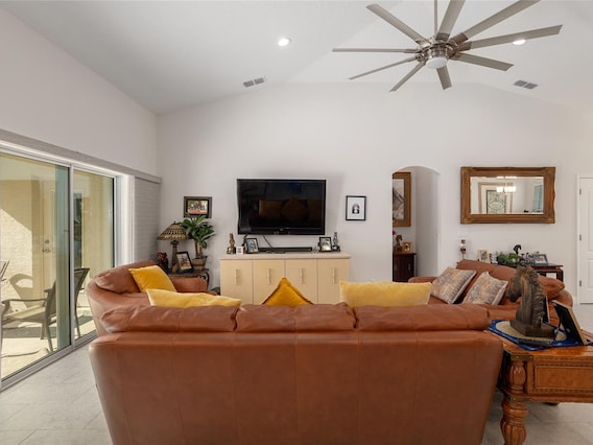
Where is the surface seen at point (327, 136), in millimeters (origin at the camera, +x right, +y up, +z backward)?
(507, 1398, -5322)

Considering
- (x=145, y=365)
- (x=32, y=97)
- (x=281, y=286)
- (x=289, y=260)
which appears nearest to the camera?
(x=145, y=365)

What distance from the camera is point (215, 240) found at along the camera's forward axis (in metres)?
5.31

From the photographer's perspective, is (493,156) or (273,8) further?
(493,156)

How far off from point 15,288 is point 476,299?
13.3 ft

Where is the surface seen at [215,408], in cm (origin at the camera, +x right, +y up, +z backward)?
(-39, -90, -161)

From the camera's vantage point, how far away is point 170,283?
11.5ft

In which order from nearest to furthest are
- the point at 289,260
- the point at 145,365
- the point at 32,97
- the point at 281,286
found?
the point at 145,365, the point at 281,286, the point at 32,97, the point at 289,260

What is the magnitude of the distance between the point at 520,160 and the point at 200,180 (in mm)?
5185

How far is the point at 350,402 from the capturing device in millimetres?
1594

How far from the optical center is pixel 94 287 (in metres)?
2.84

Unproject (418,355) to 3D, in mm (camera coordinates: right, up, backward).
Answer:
(574, -627, -1530)

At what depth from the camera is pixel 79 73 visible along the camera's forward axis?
11.4 ft

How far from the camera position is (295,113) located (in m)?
5.32

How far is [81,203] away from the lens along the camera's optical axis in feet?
12.5

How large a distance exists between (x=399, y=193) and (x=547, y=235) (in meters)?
2.60

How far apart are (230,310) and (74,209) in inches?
114

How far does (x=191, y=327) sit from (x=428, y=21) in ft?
14.3

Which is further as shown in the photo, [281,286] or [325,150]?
[325,150]

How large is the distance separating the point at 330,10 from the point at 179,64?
185 cm

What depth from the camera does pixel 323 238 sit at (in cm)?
528

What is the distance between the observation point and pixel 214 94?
5083 mm

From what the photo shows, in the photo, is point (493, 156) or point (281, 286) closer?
point (281, 286)
